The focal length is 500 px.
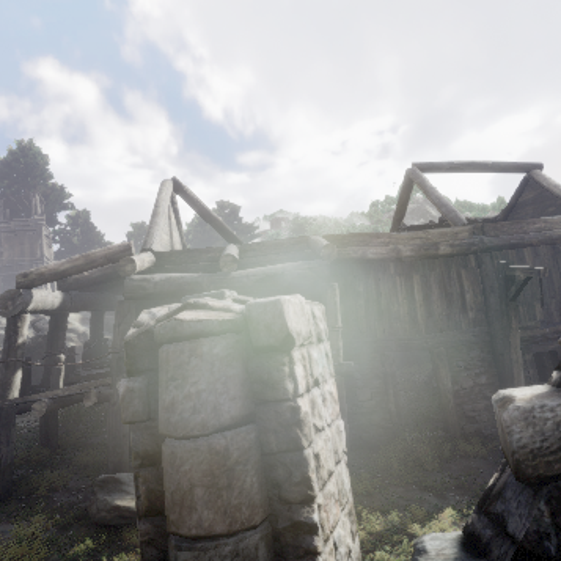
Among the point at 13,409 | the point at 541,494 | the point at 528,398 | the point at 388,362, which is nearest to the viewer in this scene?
the point at 541,494

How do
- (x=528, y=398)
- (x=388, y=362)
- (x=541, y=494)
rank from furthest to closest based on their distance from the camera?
(x=388, y=362)
(x=528, y=398)
(x=541, y=494)

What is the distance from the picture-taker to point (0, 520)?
10034 millimetres

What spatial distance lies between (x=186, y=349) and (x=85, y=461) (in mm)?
10589

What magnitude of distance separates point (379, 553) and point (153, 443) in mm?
6149

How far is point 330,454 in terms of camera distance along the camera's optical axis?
4.05m

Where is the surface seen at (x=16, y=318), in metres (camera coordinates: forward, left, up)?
(11.26, 5.60, -0.77)

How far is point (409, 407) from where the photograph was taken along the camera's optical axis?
1634 centimetres

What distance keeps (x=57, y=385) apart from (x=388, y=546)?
728 centimetres

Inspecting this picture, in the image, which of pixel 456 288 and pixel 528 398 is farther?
pixel 456 288

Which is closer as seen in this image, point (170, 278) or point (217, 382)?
point (217, 382)

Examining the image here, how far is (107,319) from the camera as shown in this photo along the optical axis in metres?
35.5

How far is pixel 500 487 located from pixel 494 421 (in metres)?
10.9

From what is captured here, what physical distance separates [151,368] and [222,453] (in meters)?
0.88

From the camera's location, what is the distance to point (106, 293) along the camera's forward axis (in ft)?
57.4

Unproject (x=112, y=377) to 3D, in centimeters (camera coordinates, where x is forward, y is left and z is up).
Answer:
(1101, 349, -201)

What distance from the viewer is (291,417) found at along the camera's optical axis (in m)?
3.47

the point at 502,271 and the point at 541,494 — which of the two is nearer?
the point at 541,494

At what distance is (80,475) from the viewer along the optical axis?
11832 mm

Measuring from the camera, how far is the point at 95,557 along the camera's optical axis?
875cm

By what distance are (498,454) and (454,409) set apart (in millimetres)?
1565

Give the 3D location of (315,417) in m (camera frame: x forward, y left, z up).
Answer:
(3.79, -0.26, -1.00)

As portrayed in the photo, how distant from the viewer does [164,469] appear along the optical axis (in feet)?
11.4
